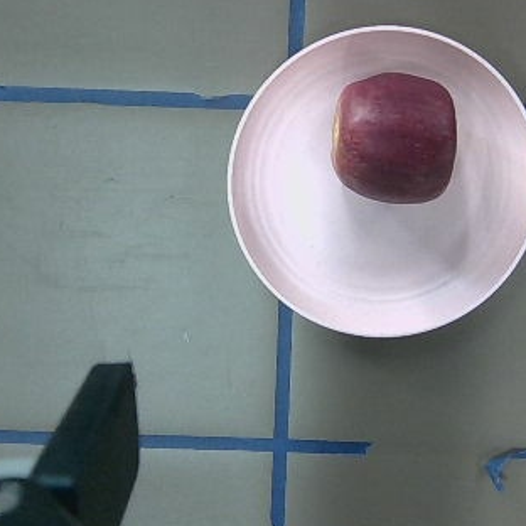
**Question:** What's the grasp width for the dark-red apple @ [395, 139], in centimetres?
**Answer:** Roughly 6.7 cm

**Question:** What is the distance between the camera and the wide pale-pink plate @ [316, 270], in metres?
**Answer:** Roughly 0.520 m

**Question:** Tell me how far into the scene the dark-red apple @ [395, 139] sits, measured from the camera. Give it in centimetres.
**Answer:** Roughly 43.2 cm

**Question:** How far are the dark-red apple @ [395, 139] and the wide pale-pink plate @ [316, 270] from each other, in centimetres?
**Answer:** Roughly 12.7 cm

